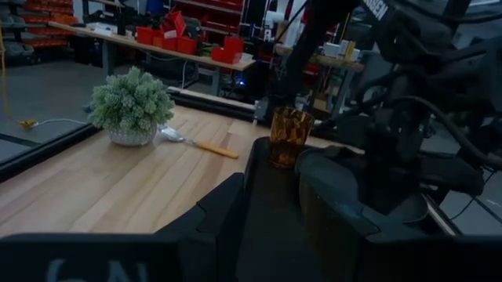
[INFO] the amber cup @ (289,137) offset left or right: right 6.4 cm
[INFO] gripper advance to level with the amber cup @ (289,137): 39.9 cm
